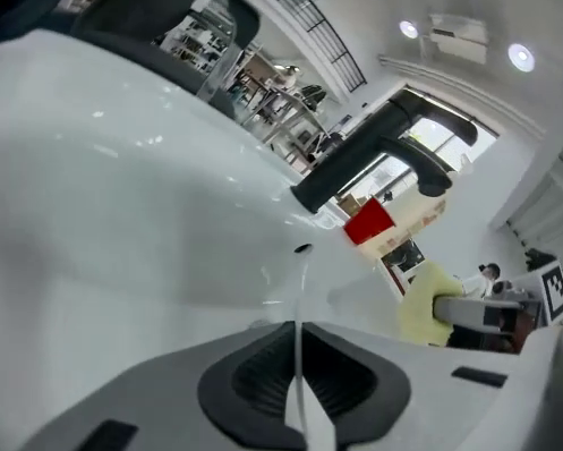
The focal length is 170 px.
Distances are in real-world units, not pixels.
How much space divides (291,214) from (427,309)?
177 millimetres

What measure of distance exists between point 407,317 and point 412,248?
2.803m

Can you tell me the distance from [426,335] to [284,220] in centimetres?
19.8

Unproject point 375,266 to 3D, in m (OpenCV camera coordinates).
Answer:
(0.204, 0.088, 0.332)

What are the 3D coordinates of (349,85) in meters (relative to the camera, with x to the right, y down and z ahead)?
(2.122, -4.674, 4.568)

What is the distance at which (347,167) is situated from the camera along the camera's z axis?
0.178 meters

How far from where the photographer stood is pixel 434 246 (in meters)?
2.509

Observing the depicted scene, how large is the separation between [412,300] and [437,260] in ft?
11.839

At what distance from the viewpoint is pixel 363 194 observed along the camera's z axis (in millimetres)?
4257

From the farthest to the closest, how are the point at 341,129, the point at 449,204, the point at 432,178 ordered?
the point at 341,129 > the point at 449,204 > the point at 432,178

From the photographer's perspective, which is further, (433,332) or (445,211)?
(445,211)

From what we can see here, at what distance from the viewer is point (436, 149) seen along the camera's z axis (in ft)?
10.137

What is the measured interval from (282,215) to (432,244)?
12.282ft

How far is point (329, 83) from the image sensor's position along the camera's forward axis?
14.227 feet

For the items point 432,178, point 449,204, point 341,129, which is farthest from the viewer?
point 341,129

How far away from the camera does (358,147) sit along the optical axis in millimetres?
167

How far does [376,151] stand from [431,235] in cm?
369.8

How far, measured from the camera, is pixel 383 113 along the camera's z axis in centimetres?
15.1

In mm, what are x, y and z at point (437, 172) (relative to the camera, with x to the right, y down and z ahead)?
(133, -49, 112)

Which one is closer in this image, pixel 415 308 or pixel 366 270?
pixel 415 308

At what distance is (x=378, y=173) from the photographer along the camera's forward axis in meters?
4.102

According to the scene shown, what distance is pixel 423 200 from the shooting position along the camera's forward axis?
277 millimetres

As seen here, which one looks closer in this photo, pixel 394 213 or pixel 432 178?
pixel 432 178
